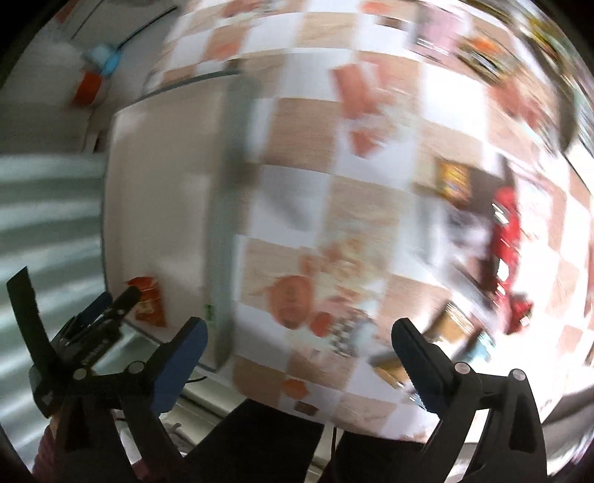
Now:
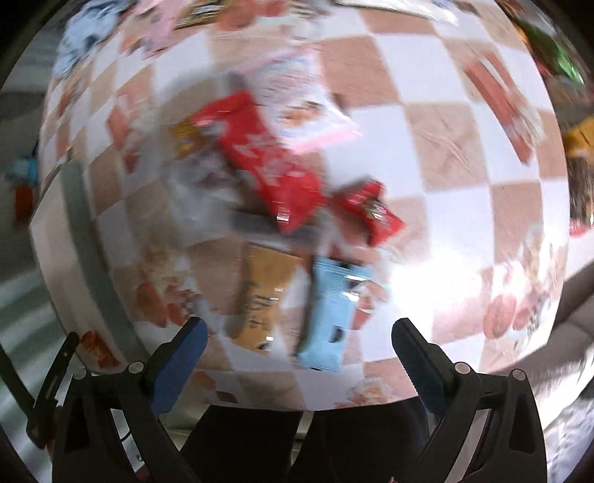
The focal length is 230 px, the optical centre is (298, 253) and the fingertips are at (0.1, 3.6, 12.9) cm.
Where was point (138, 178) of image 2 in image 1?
[372, 170]
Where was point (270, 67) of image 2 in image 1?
[529, 183]
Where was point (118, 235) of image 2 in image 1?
[292, 207]
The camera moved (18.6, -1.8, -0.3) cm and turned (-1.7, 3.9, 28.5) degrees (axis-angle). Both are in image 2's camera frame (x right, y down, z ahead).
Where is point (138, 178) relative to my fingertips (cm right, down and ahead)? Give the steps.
In image 1: (372, 170)
Lens distortion: too large to triangulate
Depth ≈ 20.3 cm
Right of the camera ≈ -18.1 cm
Down from the camera ≈ -8.5 cm
Offset = (right, down, depth) − fingertips = (-18.1, -8.5, 20.3) − (0.1, 3.6, 12.9) = (-18.2, -12.1, 7.4) cm
Between the fingers? no
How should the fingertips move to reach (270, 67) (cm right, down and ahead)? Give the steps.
In image 1: (529, 183)
Lens distortion: too large to triangulate
Depth ≈ 15.6 cm
Right of the camera ≈ -2.6 cm
Down from the camera ≈ -16.9 cm
Offset = (right, down, depth) − fingertips = (-2.6, -16.9, 15.6) − (0.1, 3.6, 12.9) = (-2.7, -20.5, 2.7) cm
Between the fingers? no
